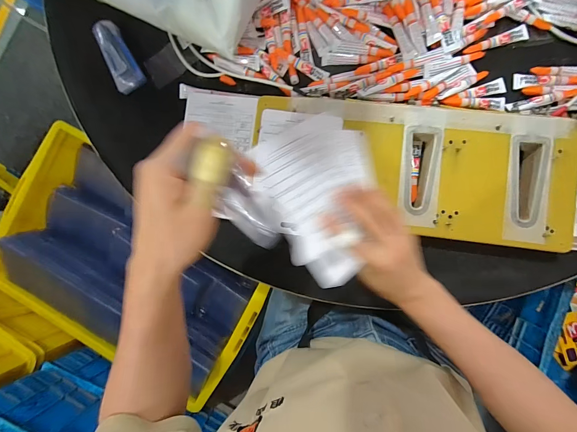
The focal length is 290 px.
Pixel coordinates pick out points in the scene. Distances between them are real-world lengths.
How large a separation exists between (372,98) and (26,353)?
74.7 centimetres

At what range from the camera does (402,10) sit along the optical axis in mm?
402

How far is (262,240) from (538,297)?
0.70 m

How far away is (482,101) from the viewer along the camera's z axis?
1.293 ft

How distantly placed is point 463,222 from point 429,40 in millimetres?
259

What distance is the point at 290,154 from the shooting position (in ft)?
1.05

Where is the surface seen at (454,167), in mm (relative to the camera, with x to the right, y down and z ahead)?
(212, -63, 370)

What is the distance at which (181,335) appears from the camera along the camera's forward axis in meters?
0.29

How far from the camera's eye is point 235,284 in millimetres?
650

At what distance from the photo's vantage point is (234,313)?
2.157 feet

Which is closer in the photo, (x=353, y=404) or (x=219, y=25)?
(x=353, y=404)

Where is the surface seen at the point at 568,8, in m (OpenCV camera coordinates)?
(0.381, -0.283, 0.385)

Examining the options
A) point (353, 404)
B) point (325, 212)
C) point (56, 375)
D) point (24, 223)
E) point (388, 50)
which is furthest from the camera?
point (24, 223)

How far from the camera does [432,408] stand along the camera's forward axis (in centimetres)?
22.4

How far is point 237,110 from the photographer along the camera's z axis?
1.429ft

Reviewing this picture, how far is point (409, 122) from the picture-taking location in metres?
0.38

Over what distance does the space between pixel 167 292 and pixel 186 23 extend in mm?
358

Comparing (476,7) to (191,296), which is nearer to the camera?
(476,7)

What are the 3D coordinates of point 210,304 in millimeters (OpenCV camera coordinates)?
(-170, 193, 651)

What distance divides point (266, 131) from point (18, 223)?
0.62 metres

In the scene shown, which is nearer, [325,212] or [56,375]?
[325,212]

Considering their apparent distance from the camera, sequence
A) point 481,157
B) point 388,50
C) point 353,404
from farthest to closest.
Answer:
point 388,50
point 481,157
point 353,404

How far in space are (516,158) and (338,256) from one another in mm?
264
